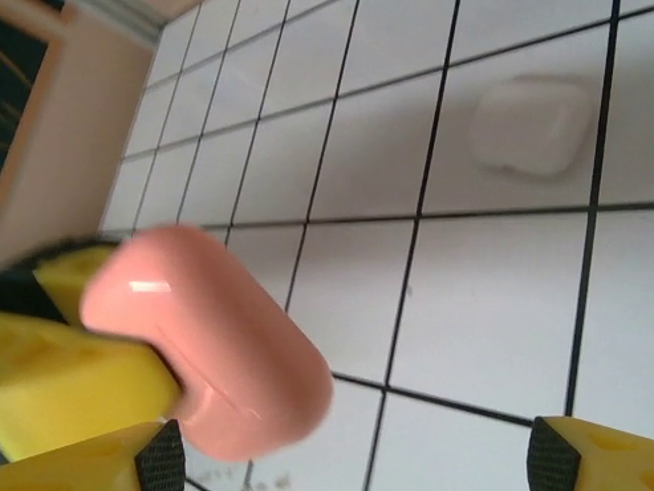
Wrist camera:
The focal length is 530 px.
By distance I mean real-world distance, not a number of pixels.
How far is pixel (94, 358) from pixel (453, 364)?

approx. 19.3 cm

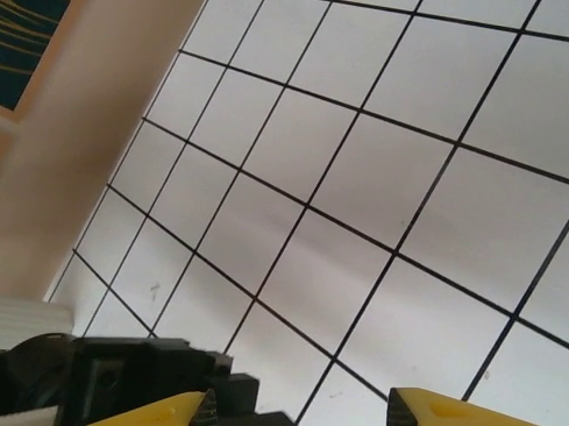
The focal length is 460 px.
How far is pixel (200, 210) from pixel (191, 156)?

approx. 7.3 cm

